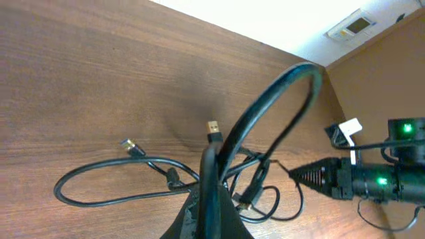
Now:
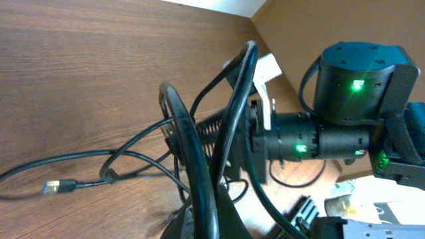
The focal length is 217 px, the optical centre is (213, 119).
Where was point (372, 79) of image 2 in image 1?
moved
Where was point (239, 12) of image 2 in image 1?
[313, 60]
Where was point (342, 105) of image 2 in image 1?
moved
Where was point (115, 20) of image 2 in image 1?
[205, 47]
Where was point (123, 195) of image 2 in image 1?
[172, 198]
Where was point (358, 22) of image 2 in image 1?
out of view
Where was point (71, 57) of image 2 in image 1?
[165, 69]
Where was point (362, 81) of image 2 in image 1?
moved
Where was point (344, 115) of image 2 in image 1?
moved
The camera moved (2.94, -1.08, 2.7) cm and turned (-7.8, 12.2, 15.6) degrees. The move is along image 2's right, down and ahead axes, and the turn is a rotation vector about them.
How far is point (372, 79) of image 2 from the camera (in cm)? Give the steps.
Match in image 1: it moved, so can't triangulate
Estimated depth ≈ 17.4 cm
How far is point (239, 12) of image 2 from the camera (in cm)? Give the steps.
Match in image 1: (313, 60)
Lens distortion: small
With the camera's turn undone = (313, 60) rotated by (7.8, -12.2, -15.6) degrees = (243, 13)
Shift in x = 243 − 239 = 4 px, too small to triangulate
Estimated depth ≈ 95.2 cm
